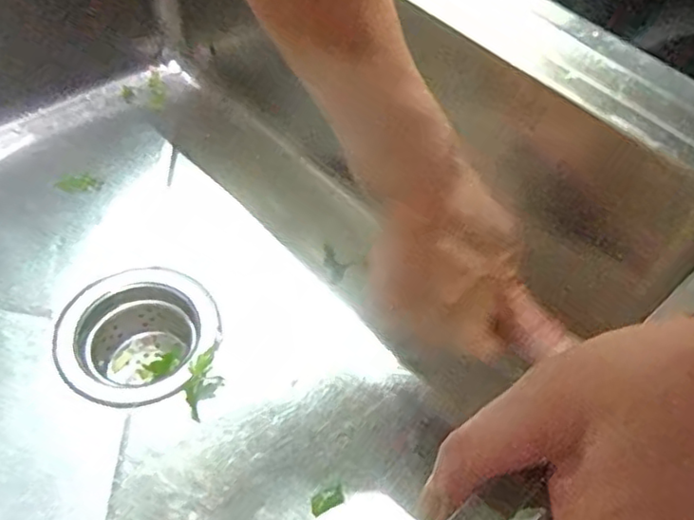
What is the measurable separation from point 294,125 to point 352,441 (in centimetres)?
29.0

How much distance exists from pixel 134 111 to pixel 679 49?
1.502 ft

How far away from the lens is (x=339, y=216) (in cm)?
53.6

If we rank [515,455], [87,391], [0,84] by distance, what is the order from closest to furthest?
[515,455] → [87,391] → [0,84]

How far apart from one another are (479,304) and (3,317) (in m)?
0.338

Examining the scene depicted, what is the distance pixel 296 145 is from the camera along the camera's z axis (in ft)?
1.890

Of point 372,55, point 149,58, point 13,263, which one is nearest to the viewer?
point 372,55

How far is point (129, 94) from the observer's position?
0.606 m

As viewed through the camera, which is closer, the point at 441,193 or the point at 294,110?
the point at 441,193

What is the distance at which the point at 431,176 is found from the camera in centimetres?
34.0

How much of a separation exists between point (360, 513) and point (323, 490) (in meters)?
0.027

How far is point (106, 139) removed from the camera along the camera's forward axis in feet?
1.897

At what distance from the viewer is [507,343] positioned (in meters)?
0.359

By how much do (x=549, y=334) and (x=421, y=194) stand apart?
0.356ft

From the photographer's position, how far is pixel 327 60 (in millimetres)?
338

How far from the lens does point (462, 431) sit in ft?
0.715

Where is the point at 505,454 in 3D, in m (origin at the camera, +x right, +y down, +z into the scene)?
(0.050, 0.061, 0.204)

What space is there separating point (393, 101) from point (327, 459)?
0.738 feet

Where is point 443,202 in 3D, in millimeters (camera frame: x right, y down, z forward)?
(51, -30, 341)

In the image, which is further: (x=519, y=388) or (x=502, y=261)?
(x=502, y=261)

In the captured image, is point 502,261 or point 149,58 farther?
point 149,58

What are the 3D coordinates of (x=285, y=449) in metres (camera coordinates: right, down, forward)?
(-0.039, 0.121, 0.411)

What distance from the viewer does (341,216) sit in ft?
1.756
